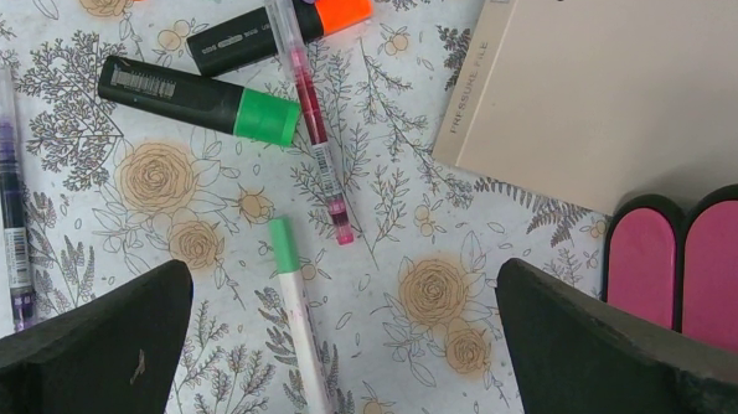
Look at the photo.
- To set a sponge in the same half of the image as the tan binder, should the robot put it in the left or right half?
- right
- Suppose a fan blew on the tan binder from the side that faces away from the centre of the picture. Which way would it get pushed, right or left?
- left
